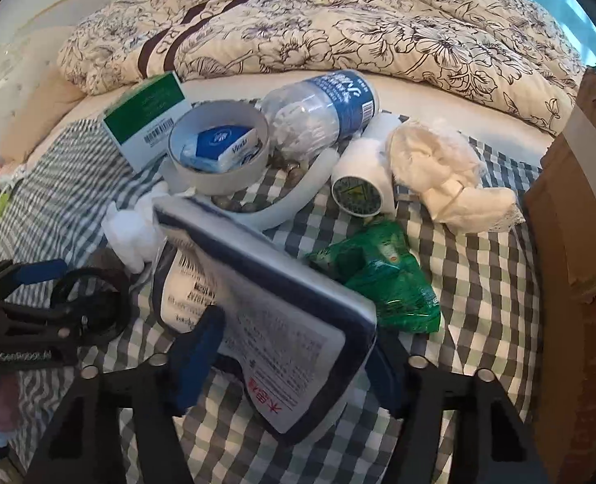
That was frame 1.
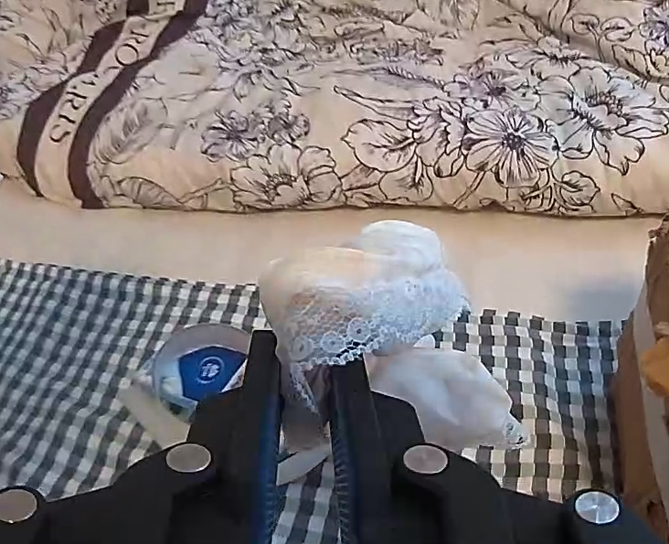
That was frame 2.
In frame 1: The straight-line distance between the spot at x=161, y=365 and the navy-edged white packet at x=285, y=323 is 0.045 m.
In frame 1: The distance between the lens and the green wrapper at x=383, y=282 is 0.115 m.
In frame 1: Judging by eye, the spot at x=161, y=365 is 0.067 m from the camera.
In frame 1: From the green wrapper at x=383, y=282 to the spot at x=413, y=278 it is 0.020 m.
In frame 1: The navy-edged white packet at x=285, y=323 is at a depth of 0.079 m.
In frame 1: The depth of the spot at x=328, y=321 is 0.071 m.
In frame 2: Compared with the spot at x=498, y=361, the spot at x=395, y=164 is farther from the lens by 0.116 m.
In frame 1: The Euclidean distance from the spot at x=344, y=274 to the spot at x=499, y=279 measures 0.108 m.
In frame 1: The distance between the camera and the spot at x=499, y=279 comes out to 0.124 m.
